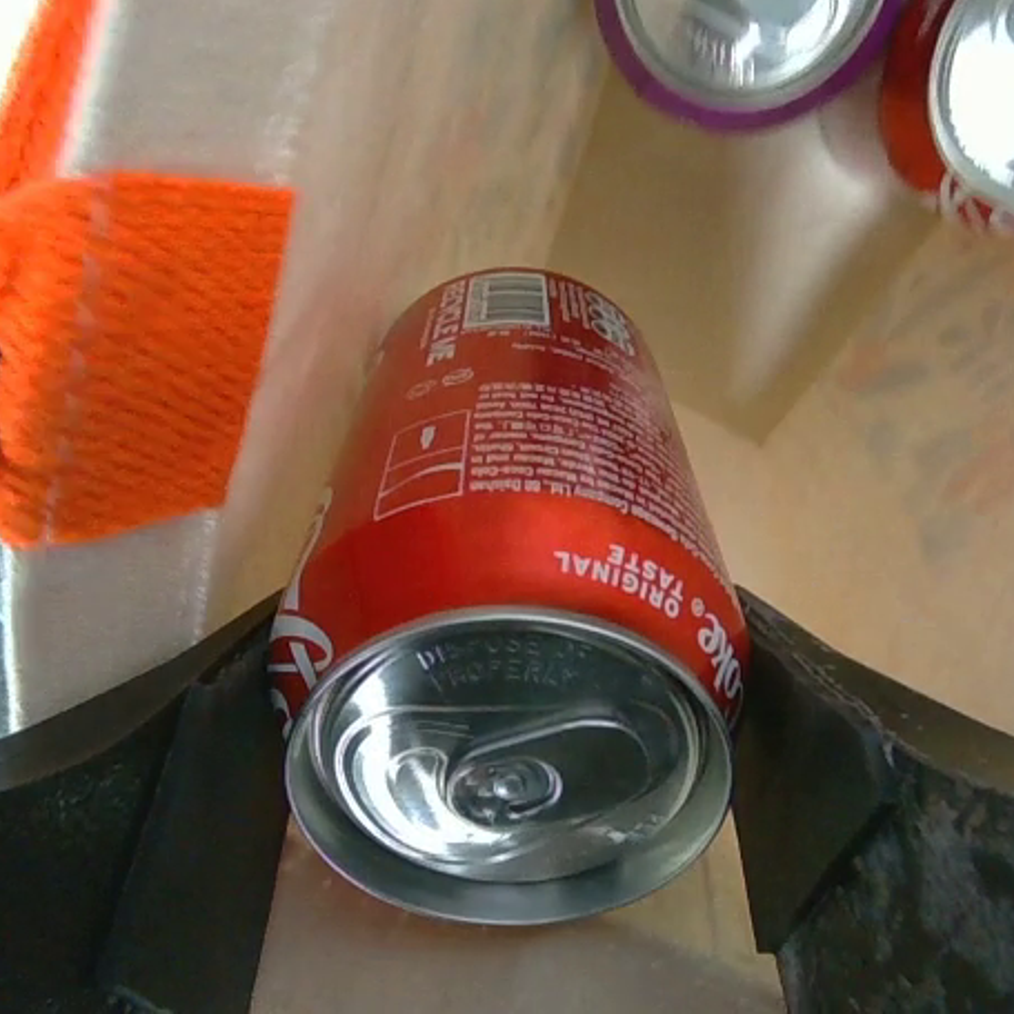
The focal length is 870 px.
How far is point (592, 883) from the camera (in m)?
0.118
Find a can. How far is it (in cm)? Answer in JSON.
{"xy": [505, 663], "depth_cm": 9.7}
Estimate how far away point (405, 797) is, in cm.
10.9
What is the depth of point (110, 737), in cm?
8.3
